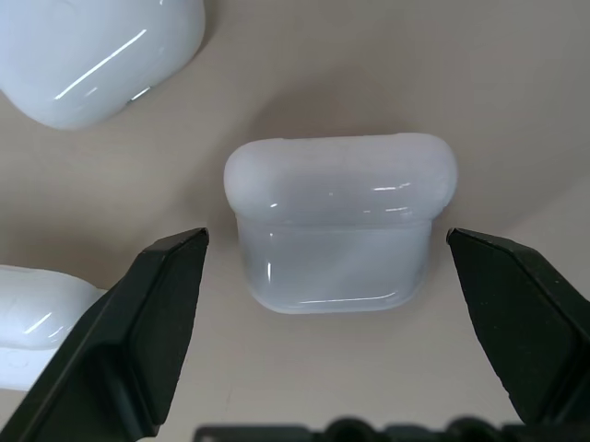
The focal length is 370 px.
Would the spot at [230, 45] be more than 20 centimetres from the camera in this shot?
no
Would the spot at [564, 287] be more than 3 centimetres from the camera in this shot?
yes
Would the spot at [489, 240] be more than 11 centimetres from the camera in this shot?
no
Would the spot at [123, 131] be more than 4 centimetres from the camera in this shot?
yes
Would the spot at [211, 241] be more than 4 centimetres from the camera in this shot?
yes
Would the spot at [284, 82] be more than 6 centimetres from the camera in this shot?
yes
